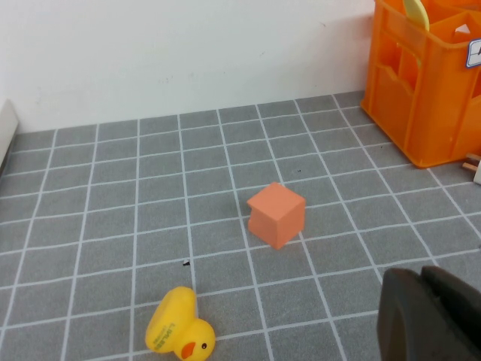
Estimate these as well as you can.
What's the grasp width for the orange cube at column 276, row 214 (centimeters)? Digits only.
5.5
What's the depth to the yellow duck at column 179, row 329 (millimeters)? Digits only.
306
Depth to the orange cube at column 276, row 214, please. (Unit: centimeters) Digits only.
37.6
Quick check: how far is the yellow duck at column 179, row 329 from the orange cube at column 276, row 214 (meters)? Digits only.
0.124
